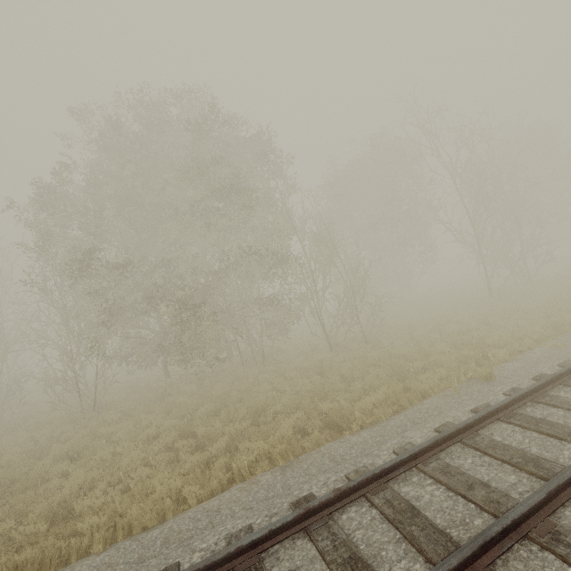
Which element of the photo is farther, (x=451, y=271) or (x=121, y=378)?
(x=451, y=271)

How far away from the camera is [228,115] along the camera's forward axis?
17266 mm

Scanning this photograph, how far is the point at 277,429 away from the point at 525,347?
8.32 m

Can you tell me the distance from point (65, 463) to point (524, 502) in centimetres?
1135

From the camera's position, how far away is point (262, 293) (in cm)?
1781

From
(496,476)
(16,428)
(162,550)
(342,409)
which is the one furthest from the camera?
(16,428)

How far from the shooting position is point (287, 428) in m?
7.65

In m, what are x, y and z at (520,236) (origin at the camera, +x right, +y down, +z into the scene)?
(17.14, -3.54, 20.81)

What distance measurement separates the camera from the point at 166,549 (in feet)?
14.0

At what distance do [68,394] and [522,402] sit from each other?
2594 cm

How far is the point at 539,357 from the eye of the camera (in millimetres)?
7883

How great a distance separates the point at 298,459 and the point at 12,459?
1083 cm

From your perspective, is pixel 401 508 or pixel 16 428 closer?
pixel 401 508

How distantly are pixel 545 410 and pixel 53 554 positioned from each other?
893cm

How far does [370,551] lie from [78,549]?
17.2 feet

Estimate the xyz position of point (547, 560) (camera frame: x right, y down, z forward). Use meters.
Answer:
(2.57, 2.70, 2.80)

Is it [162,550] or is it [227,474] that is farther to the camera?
[227,474]

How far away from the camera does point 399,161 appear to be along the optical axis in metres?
27.6

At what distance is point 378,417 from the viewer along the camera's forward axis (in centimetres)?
686

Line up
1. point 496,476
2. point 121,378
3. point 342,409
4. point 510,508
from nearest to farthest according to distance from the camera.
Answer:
1. point 510,508
2. point 496,476
3. point 342,409
4. point 121,378

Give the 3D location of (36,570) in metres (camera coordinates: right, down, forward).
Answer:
(-3.94, 4.51, 4.52)

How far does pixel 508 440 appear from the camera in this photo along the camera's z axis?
4633 millimetres

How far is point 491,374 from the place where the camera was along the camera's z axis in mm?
7211
